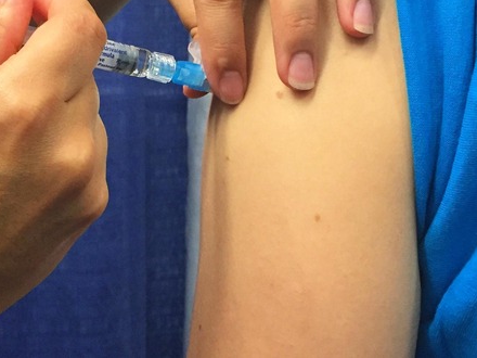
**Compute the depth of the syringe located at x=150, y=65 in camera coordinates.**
37.7 centimeters

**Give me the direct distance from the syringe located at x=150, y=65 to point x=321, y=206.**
8.8 centimeters

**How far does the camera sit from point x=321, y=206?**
33.0 centimeters

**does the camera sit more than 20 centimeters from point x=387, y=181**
Yes

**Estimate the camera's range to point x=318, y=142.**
33.3 centimeters

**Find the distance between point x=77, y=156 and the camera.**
31.1 centimeters

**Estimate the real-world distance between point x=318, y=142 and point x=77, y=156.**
8.1 centimeters

